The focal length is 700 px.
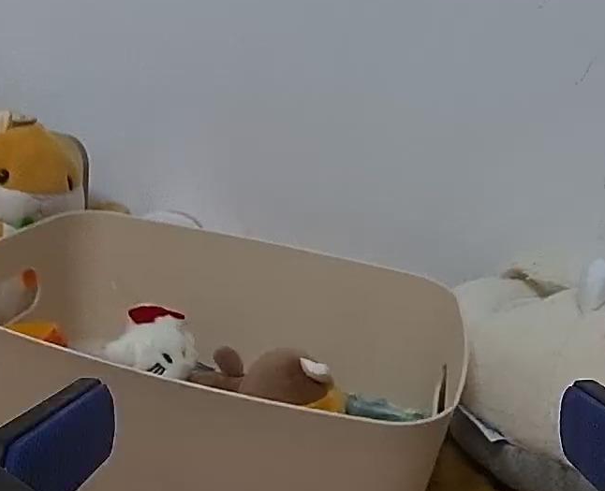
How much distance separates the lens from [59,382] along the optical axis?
32.7cm

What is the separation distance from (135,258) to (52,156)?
10.4cm

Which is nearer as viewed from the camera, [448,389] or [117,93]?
[448,389]

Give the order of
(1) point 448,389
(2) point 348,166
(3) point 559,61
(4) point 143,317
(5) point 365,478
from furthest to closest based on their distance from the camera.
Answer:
(2) point 348,166
(3) point 559,61
(4) point 143,317
(1) point 448,389
(5) point 365,478

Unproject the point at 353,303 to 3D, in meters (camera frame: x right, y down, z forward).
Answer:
(0.036, 0.042, 0.499)

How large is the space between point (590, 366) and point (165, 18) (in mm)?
504

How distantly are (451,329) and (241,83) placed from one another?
0.337 meters

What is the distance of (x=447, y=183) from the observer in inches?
25.30

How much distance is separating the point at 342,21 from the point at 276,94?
0.093 metres

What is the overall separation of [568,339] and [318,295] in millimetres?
182

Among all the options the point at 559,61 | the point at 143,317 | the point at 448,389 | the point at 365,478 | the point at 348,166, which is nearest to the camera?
the point at 365,478

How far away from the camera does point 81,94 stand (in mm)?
695

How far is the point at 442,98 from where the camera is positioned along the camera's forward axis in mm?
622

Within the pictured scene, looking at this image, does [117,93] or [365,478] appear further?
[117,93]

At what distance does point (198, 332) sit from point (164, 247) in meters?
0.070

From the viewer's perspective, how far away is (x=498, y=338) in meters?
0.443

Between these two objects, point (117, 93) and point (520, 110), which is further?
point (117, 93)

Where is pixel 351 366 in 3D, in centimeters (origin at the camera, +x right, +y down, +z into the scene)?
(3.5, 8.9, 50.7)

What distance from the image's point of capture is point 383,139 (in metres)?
0.644

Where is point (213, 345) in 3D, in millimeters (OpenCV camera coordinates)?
(-69, 77, 530)

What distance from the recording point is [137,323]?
445mm

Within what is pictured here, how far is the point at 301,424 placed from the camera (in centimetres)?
30.5

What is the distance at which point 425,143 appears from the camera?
2.089 feet
